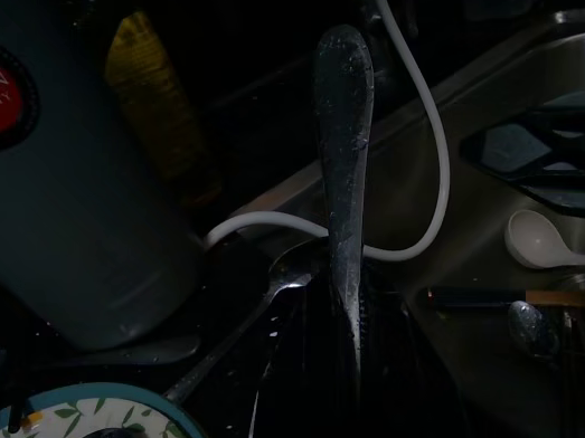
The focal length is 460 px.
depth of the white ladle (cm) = 53.8
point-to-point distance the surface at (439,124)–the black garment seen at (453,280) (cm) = black garment not found
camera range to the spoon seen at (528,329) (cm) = 44.4
